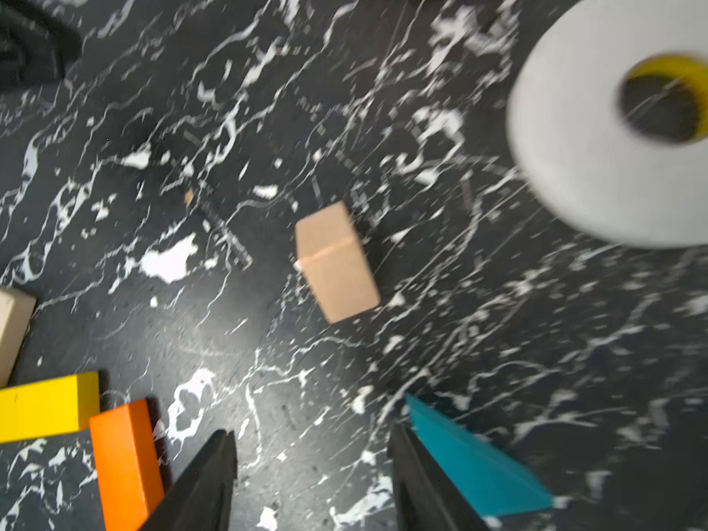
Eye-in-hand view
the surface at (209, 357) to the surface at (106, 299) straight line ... 84 mm.
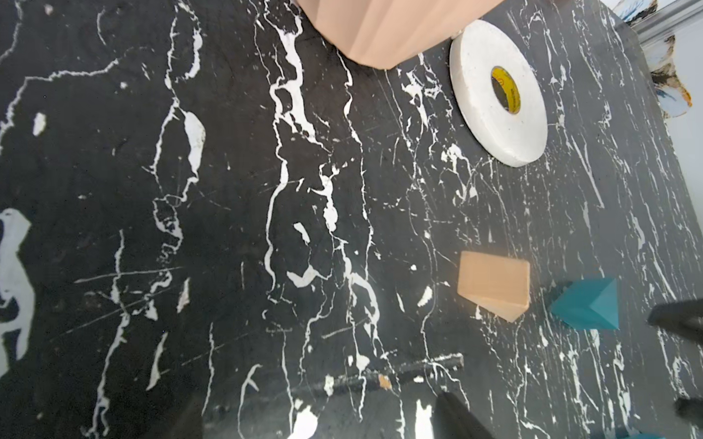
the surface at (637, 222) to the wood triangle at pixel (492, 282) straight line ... 327 mm.
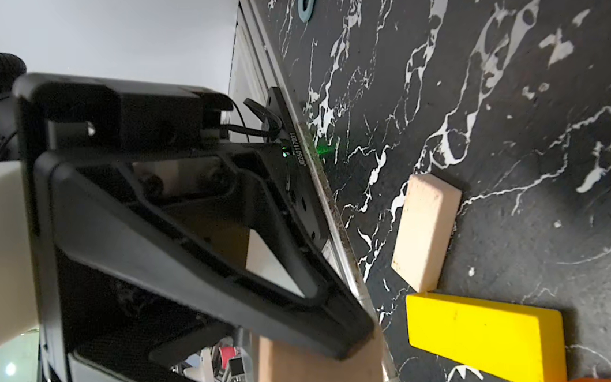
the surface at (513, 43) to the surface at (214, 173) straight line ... 143 mm.
